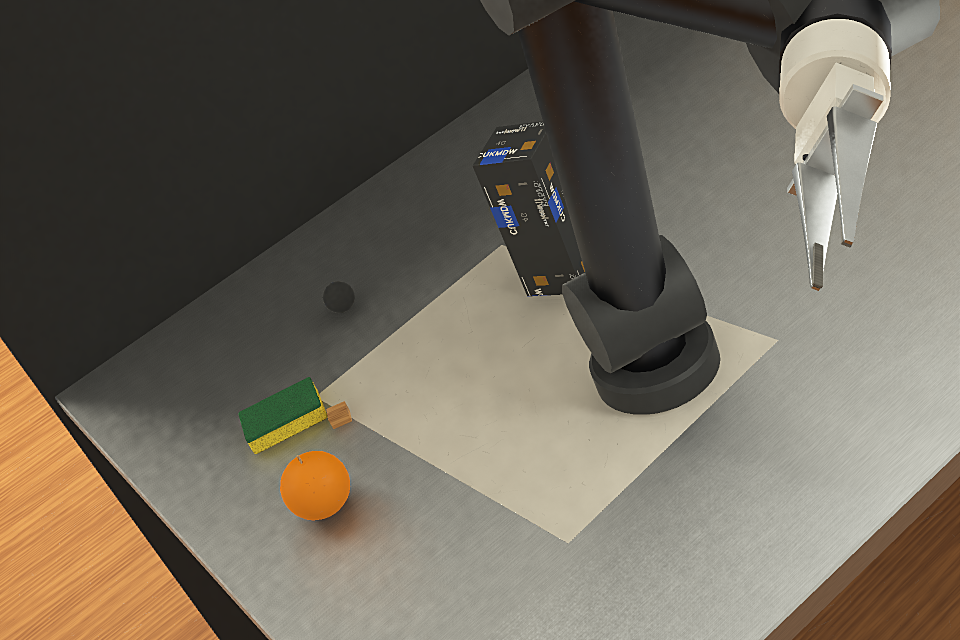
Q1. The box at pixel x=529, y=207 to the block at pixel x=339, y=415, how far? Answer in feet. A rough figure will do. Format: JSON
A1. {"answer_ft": 1}

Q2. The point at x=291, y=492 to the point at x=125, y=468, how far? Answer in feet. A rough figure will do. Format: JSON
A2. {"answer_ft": 1}

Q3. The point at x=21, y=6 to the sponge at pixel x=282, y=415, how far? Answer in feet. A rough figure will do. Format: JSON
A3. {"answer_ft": 2}

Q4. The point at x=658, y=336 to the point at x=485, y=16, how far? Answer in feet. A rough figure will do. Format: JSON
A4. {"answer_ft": 3}

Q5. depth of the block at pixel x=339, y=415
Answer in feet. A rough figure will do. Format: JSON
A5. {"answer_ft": 5}

